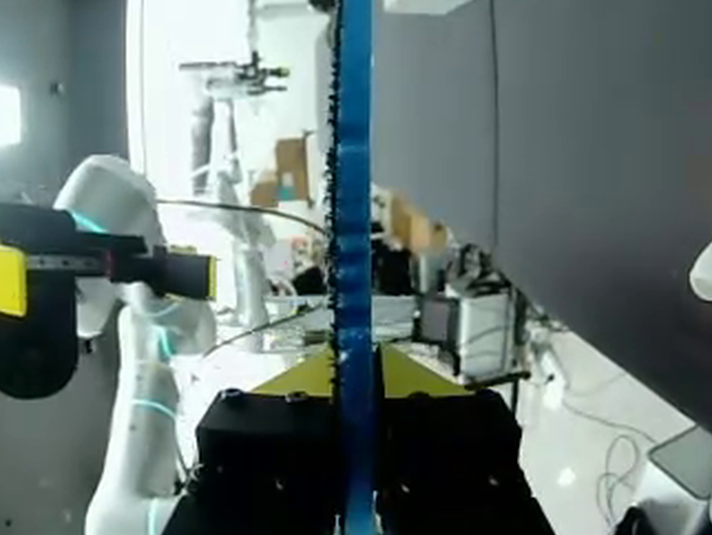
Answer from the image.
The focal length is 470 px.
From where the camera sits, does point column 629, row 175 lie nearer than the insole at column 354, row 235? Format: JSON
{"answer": false}
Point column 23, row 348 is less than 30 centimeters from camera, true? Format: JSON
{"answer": true}
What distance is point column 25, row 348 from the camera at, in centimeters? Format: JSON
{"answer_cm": 21.4}
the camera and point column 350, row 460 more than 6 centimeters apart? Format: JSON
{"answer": true}
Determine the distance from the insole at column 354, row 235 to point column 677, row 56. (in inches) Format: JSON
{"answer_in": 13.0}
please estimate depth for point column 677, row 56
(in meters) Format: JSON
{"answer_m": 0.261}
